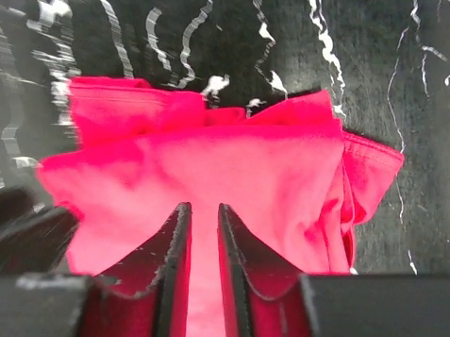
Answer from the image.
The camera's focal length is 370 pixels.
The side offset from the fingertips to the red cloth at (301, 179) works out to 57 mm to the right.
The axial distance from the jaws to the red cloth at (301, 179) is 51 mm.
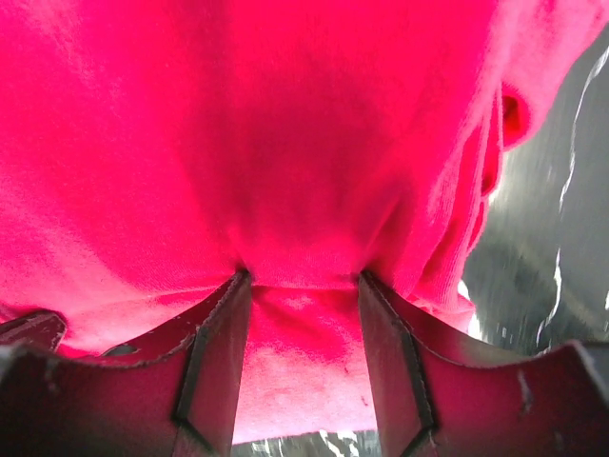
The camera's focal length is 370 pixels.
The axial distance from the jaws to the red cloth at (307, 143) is 11 mm.
